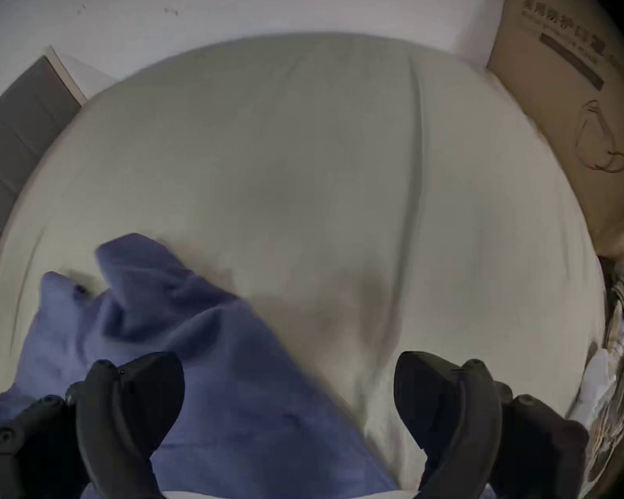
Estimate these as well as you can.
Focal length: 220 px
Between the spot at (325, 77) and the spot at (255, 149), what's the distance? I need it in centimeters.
approximately 17.7 centimeters
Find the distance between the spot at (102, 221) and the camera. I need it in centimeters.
approximately 16.9 centimeters
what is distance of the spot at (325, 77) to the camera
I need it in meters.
approximately 0.257 meters
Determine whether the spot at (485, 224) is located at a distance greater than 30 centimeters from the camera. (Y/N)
N
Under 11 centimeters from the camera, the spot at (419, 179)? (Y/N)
N
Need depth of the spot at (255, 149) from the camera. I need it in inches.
approximately 7.6 inches
